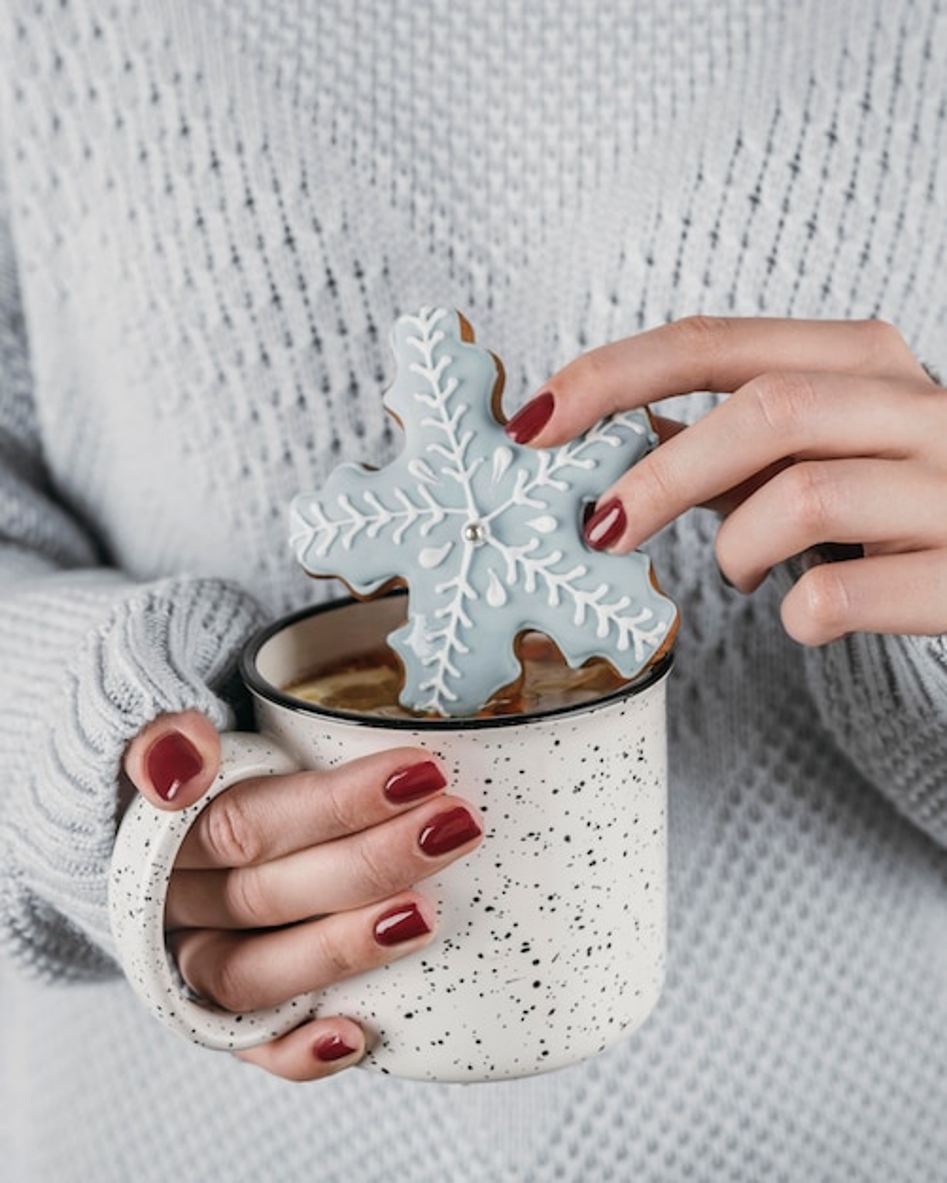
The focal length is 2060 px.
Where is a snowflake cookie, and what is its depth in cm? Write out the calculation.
Pixel: (484, 531)
Edge pixels: (394, 331), (624, 675)
Span in pixels = sqrt((624 - 394)**2 + (675 - 331)**2) = 414 px
True span ~ 8.7 cm
Distance from the camera = focal length * true span / span in pixels = 2060 * 8.7 / 414 = 43.3 cm
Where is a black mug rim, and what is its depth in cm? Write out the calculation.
Pixel: (418, 722)
Edge pixels: (241, 669), (653, 685)
Span in pixels = sqrt((653 - 241)**2 + (685 - 669)**2) = 412 px
True span ~ 8.5 cm
Distance from the camera = focal length * true span / span in pixels = 2060 * 8.5 / 412 = 42.5 cm
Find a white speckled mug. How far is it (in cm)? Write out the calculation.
Pixel: (496, 904)
Edge pixels: (118, 840), (662, 896)
Span in pixels = sqrt((662 - 118)**2 + (896 - 840)**2) = 547 px
True span ~ 11.1 cm
Distance from the camera = focal length * true span / span in pixels = 2060 * 11.1 / 547 = 41.8 cm
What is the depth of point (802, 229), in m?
0.549
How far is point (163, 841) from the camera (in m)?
0.403
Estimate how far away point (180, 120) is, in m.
0.564
